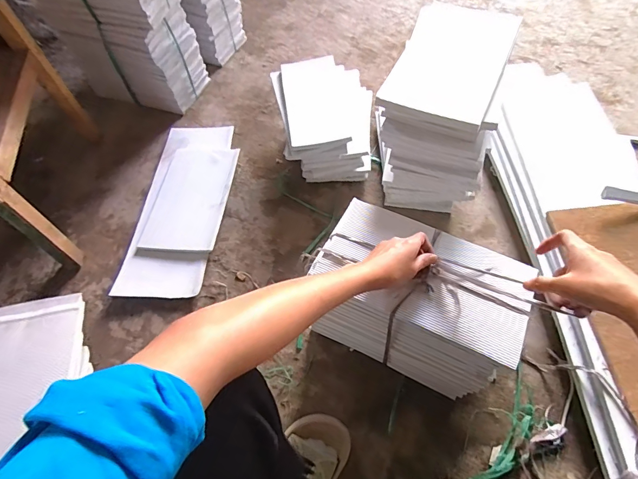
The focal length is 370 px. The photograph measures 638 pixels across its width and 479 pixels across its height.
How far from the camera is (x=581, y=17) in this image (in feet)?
3.948

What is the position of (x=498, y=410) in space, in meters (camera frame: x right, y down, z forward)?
(0.306, 0.292, 0.608)

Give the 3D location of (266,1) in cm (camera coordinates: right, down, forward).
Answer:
(-18.4, -84.8, 136.4)

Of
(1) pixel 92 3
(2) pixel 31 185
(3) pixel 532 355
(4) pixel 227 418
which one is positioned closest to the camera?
(4) pixel 227 418

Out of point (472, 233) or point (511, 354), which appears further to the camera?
point (472, 233)

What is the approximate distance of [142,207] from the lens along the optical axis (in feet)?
2.878

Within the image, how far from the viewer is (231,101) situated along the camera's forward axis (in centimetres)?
105.9

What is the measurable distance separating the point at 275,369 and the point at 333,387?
10.9cm

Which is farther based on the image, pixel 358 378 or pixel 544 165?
pixel 544 165

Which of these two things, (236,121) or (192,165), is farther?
(236,121)

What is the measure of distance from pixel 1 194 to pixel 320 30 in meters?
1.019

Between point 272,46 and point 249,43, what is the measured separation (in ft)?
0.256

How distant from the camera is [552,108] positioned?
0.844 m

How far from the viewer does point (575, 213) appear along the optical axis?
0.702 metres

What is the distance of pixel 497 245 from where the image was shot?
0.765 m

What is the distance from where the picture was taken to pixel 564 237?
0.382m

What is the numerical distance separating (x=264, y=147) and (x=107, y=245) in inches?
16.74

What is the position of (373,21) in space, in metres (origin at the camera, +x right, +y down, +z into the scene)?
(0.183, -0.712, 1.236)

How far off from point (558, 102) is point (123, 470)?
1034 millimetres

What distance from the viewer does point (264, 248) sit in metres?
0.799

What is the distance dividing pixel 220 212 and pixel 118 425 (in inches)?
26.04

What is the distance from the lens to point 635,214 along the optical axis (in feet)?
2.238

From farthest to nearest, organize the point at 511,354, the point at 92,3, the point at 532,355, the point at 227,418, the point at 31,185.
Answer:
the point at 31,185, the point at 92,3, the point at 532,355, the point at 511,354, the point at 227,418
